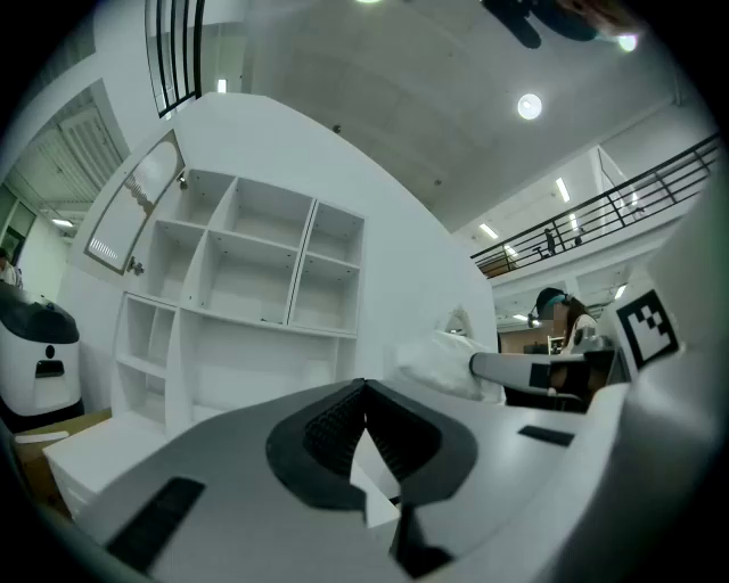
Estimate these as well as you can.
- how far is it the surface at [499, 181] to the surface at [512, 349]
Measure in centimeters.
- About 635.6 centimeters, straight-line.
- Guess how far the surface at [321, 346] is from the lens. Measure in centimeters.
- It's 86.9 centimeters away.
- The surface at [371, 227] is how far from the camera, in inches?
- Maybe 49.9 inches.
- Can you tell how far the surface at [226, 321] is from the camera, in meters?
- I'd say 0.675 meters.
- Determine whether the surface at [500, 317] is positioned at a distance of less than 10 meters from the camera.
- Yes
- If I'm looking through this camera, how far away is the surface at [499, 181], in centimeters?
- 319.6 centimeters.
